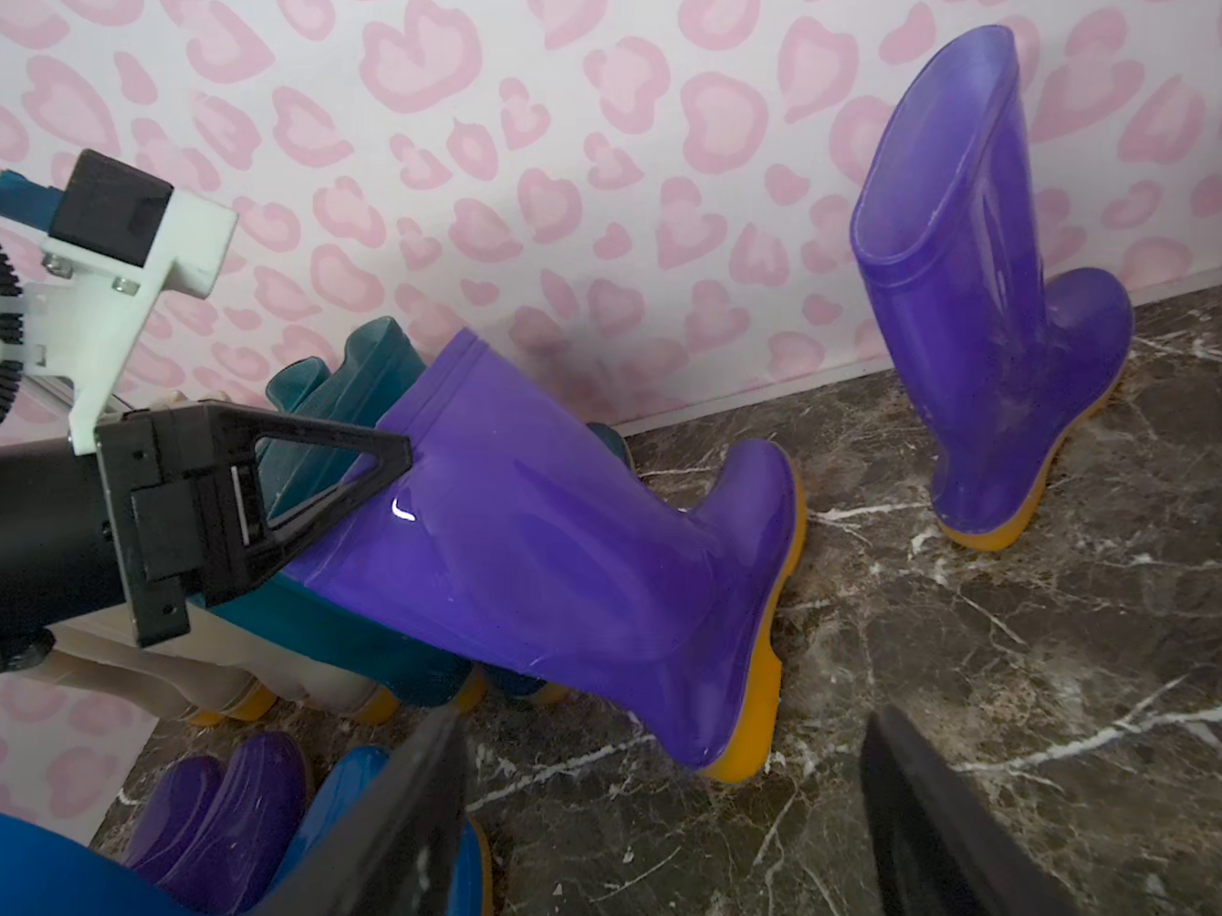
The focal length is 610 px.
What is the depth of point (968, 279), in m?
0.278
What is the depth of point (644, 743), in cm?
44.0
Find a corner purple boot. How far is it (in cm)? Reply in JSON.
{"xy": [1007, 353], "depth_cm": 34.0}
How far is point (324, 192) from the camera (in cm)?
54.0
